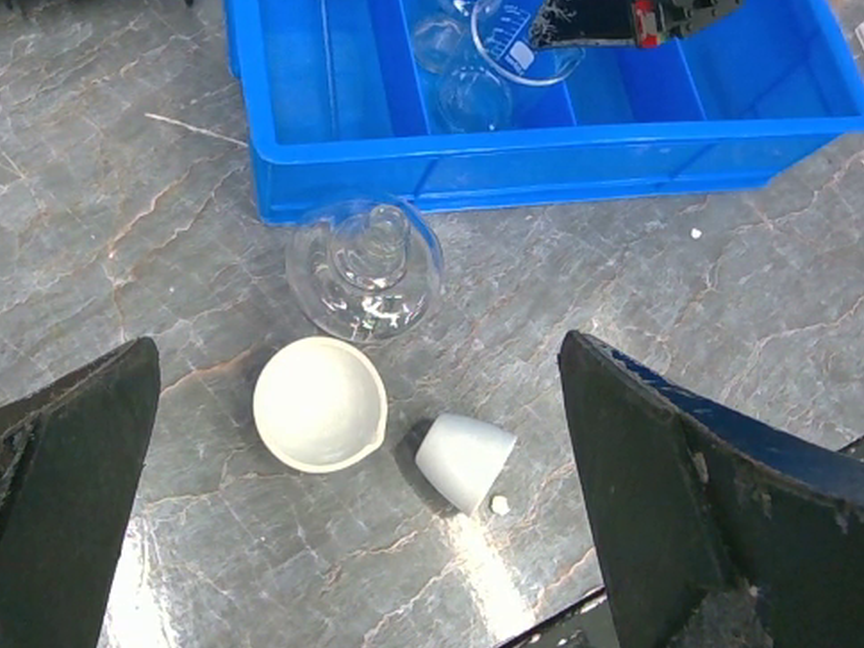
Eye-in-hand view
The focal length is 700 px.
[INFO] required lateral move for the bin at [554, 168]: right
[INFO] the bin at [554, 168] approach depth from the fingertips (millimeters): 200
